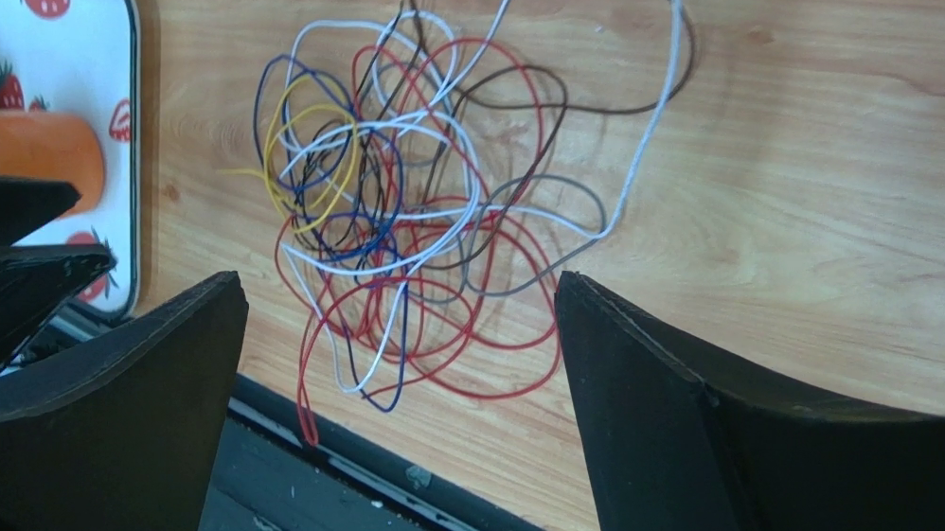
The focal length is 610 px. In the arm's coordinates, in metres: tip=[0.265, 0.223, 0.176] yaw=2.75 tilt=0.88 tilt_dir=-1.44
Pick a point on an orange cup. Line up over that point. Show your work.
Orange cup: pixel (35, 144)
Where the gripper would land: (581, 204)
Gap right in the picture ≈ -0.370 m
Gap up in the picture ≈ 0.027 m
Picture right, in the arm's axes = (cos(yaw), sin(yaw)) = (cos(2.75), sin(2.75)) = (-0.924, 0.382)
Picture up, in the arm's axes = (-sin(yaw), cos(yaw)) = (-0.382, -0.924)
Move = gap right × picture right + gap up × picture up = -0.370 × (-0.924, 0.382) + 0.027 × (-0.382, -0.924) = (0.332, -0.166) m
New position = tip + move = (0.265, 0.223) + (0.332, -0.166) = (0.597, 0.057) m
Length of the move = √(0.332² + (-0.166)²) = 0.371 m
Already lined up (within 0.02 m)? 0.371 ≥ 0.02, so no
